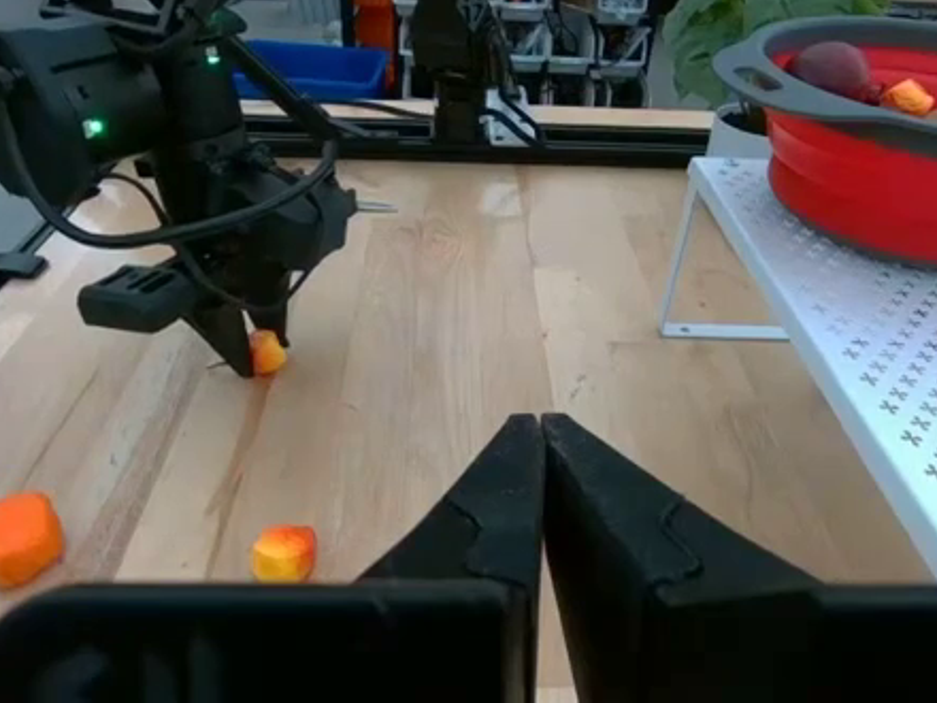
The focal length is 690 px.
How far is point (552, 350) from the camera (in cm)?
49.3
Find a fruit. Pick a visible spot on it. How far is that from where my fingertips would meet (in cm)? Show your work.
Where the fingertips would meet: at (537, 437), depth ≈ 10.9 cm
Fruit: at (829, 64), depth ≈ 36.6 cm
Forward = object depth − fingertip depth = 36.6 − 10.9 = 25.7 cm
Right of the fingertips ≈ 18.3 cm
Down from the fingertips ≈ -15.6 cm
Straight-line distance = √(forward² + right² + down²) = √(25.7² + 18.3² + (-15.6)²) = 35.2 cm
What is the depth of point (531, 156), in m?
0.74
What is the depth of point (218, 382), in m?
0.45
